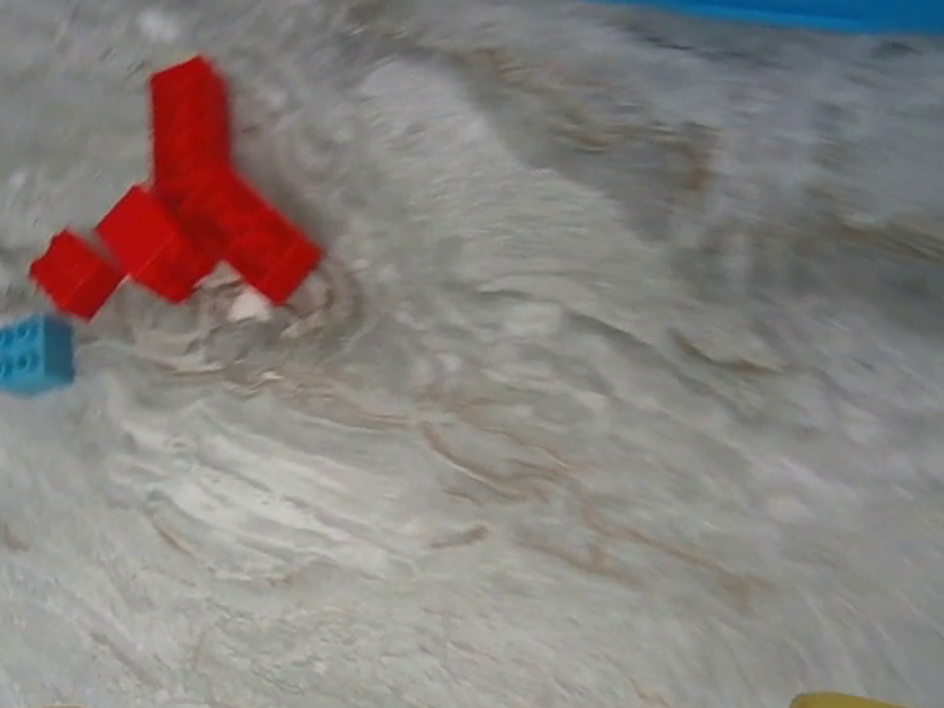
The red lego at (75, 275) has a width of 3.6 centimetres.
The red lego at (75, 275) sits 36.6 centimetres from the camera.
